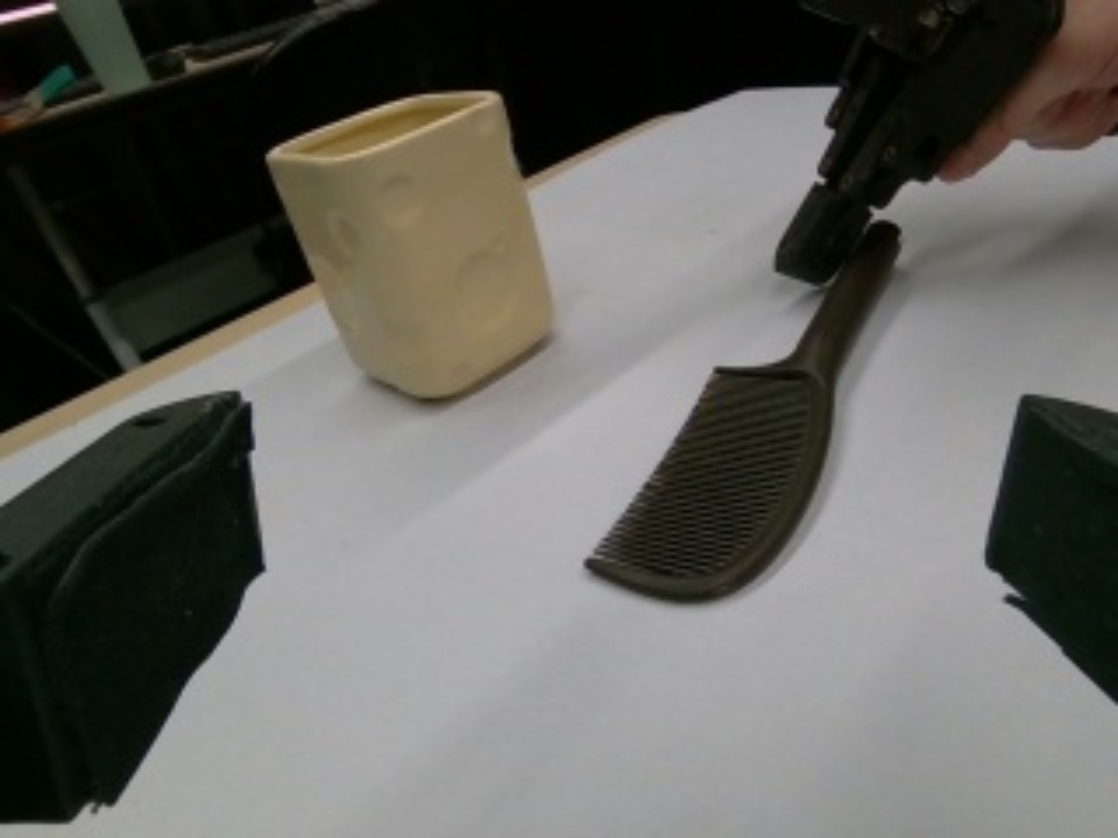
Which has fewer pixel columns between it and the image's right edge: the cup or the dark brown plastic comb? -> the dark brown plastic comb
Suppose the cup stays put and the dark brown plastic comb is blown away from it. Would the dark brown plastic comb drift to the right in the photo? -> yes
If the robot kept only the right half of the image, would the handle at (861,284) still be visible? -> yes
